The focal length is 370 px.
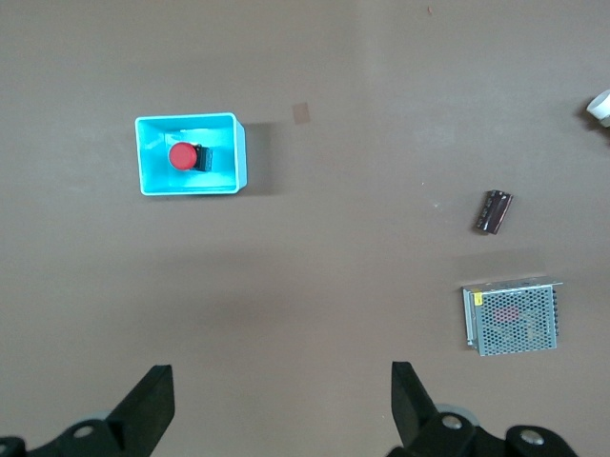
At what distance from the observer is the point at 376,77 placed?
0.536 meters

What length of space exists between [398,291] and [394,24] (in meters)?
0.395

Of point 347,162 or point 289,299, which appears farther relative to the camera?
point 289,299

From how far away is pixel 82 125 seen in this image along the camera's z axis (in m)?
0.588

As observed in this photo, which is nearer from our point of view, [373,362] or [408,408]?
[408,408]

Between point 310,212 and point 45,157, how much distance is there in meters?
0.445

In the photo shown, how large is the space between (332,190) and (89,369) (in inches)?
20.89

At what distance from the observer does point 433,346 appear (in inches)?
23.01

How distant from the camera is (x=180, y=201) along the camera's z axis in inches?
23.25

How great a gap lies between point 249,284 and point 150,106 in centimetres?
32.1

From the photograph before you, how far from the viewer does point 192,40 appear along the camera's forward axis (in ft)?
1.816

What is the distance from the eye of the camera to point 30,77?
584 mm

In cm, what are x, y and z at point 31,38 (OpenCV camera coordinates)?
(-43.3, -30.5, 57.5)

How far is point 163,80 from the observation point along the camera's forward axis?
1.859ft

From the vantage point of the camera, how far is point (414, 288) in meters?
0.575

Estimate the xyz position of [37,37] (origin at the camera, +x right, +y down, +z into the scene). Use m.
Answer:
(-0.423, -0.306, 0.574)

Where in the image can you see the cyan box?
(190, 188)

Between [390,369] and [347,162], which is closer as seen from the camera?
[347,162]
